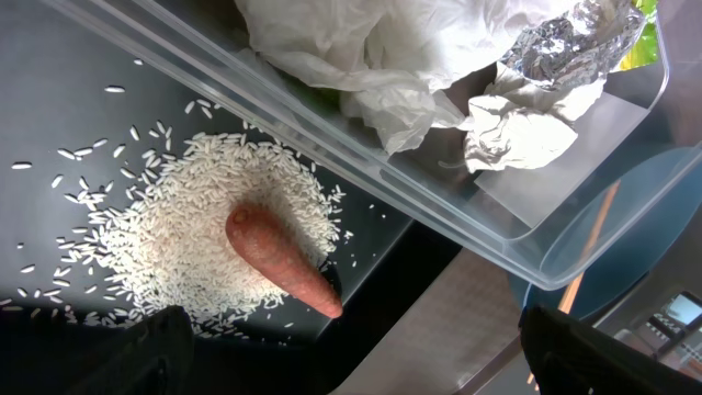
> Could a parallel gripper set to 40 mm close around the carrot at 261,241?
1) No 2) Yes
2
